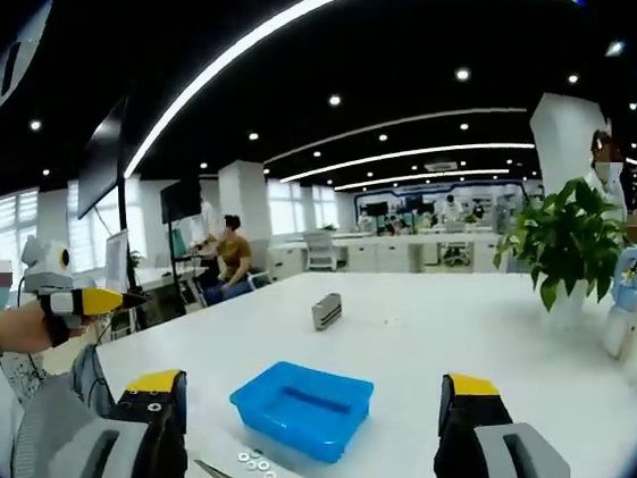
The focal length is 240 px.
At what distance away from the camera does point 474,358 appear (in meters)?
0.337

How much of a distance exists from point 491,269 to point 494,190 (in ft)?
10.372

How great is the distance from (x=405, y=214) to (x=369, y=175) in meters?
1.141

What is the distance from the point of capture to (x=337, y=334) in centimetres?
51.9

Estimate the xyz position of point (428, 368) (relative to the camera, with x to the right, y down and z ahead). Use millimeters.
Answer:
(194, 220, 342)

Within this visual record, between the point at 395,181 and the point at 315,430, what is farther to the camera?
the point at 395,181

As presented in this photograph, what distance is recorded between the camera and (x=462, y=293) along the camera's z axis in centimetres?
68.2

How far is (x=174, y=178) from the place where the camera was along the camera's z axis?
391.2cm

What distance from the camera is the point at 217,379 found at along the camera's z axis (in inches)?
13.76

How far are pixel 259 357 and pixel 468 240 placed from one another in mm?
2444

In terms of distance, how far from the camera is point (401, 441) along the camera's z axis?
7.82 inches

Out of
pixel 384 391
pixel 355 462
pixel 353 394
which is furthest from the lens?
pixel 384 391

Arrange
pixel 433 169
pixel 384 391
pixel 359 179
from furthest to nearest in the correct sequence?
1. pixel 359 179
2. pixel 433 169
3. pixel 384 391

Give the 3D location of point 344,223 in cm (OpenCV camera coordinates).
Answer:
(56.3, -34.5, 516.9)

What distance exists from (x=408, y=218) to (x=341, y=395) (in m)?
4.801

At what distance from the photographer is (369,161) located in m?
4.777

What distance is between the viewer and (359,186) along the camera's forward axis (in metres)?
5.209

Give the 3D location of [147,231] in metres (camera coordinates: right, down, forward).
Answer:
(-2.966, -0.206, 3.410)

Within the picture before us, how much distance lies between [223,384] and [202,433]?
0.401 ft

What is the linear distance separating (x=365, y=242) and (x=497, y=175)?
12.774 ft

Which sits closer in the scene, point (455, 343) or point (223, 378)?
point (223, 378)

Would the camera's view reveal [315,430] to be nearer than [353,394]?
Yes

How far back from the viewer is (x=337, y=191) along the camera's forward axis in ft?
17.042
